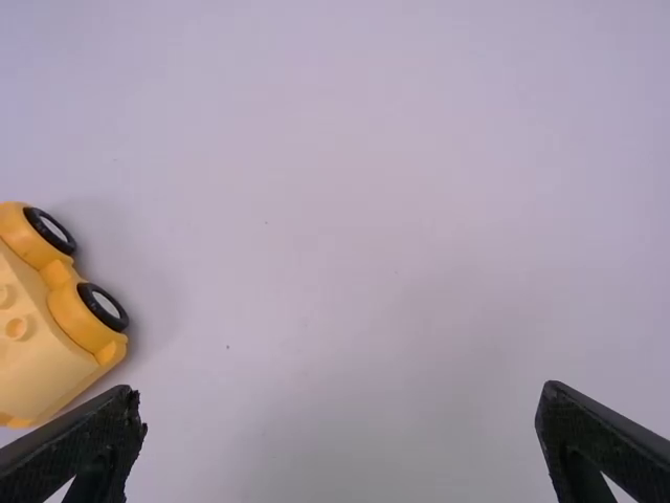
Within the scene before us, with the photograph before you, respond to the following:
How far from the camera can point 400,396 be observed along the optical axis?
0.182 meters

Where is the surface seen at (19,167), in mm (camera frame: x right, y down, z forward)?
(-170, -48, 219)

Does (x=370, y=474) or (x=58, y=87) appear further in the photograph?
(x=58, y=87)

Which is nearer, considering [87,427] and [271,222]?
[87,427]

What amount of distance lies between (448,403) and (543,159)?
0.446ft

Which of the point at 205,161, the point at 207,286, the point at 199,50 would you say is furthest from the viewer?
the point at 199,50

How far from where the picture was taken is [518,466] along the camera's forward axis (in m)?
0.173

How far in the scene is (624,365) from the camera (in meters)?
0.185

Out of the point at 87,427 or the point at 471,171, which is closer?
the point at 87,427

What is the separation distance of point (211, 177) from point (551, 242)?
0.176 meters

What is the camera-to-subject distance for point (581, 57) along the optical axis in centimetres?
23.7

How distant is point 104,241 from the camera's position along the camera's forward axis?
0.674 feet

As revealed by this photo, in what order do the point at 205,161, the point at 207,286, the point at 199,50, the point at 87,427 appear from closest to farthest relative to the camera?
the point at 87,427
the point at 207,286
the point at 205,161
the point at 199,50

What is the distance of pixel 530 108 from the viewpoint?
22.6 cm

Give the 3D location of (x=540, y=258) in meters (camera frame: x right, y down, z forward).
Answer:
(0.100, 0.001, 0.200)

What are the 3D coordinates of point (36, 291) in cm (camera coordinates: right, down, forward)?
(-12.0, 1.4, 16.3)

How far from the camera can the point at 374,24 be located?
0.804 feet

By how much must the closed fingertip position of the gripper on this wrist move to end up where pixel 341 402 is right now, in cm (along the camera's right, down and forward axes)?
(0.2, 3.0, 8.7)

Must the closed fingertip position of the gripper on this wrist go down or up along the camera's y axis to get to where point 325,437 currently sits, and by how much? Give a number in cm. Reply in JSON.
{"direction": "down", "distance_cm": 4.4}

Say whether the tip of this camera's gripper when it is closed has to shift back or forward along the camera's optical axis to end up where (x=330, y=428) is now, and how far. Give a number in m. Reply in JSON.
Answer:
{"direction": "forward", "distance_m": 0.084}

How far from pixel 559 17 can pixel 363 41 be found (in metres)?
0.120

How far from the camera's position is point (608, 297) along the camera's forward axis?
0.638ft

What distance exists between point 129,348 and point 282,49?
0.183 metres

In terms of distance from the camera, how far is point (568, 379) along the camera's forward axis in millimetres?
183

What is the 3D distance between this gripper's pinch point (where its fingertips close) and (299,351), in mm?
95

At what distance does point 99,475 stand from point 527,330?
0.571 feet

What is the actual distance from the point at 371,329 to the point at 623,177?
0.511ft
